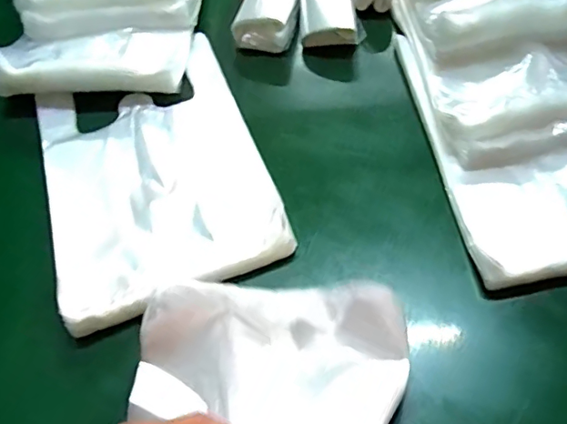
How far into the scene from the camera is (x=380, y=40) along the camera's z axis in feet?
1.98

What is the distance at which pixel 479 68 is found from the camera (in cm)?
54.3

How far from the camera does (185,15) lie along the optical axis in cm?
59.4

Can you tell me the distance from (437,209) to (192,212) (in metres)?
0.22

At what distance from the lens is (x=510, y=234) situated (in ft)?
1.37

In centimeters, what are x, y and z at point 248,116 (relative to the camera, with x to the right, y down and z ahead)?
(-3.5, -10.0, 54.0)

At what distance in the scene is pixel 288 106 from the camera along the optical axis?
1.806ft

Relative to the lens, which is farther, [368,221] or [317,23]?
[317,23]

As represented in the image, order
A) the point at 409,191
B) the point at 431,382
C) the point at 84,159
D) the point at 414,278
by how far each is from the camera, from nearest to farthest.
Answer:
1. the point at 431,382
2. the point at 414,278
3. the point at 409,191
4. the point at 84,159

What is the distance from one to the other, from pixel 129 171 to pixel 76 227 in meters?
0.07

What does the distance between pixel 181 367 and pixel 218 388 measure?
33 millimetres

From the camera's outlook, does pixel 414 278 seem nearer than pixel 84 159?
Yes

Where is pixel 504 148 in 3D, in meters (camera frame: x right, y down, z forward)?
(0.209, -0.060, 0.464)

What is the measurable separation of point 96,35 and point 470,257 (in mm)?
471

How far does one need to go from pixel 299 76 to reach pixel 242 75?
65mm

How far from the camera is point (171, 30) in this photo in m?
0.59

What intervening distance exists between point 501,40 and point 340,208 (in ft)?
0.82

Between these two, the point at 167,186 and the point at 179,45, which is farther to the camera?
the point at 179,45

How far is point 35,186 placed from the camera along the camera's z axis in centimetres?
52.6

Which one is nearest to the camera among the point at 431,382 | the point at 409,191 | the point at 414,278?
the point at 431,382

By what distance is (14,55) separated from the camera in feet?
1.86

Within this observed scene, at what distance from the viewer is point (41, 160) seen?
53.8 centimetres

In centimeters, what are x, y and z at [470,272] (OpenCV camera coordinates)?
(15.9, 5.2, 42.6)
